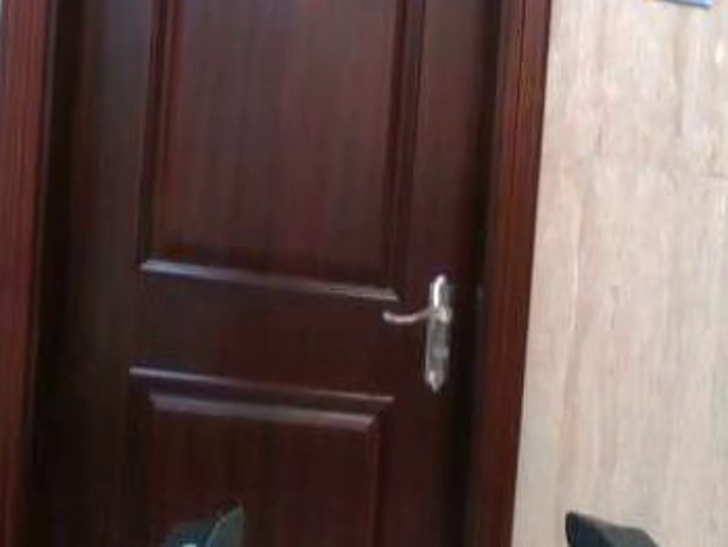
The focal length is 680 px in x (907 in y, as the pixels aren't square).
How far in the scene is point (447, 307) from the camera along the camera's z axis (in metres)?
1.146

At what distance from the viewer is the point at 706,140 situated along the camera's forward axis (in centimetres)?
109.4

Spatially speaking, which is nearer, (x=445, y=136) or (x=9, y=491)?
(x=9, y=491)

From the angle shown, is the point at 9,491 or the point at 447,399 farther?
the point at 447,399

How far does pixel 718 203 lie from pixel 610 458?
1.183 feet

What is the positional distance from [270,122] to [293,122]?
3.8 cm

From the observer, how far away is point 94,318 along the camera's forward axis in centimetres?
110.6

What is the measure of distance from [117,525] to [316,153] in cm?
56.9

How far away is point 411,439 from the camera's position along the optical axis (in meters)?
1.147

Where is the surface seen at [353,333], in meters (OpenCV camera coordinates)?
(-0.013, 0.075, 1.141)

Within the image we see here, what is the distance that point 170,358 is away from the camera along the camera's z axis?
111.6 centimetres

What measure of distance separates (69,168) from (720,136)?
41.47 inches

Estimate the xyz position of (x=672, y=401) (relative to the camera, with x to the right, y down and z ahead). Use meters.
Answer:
(0.508, 0.157, 1.083)

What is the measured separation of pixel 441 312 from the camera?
1.138 m

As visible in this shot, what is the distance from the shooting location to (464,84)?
1158mm

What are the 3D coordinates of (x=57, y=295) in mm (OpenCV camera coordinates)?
(-481, 26, 1072)

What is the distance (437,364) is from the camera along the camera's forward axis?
44.75 inches

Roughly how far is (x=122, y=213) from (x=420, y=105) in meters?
0.513

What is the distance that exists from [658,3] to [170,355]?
2.970 feet

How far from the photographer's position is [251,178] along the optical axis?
3.710ft

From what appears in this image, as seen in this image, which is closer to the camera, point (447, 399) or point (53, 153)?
point (53, 153)
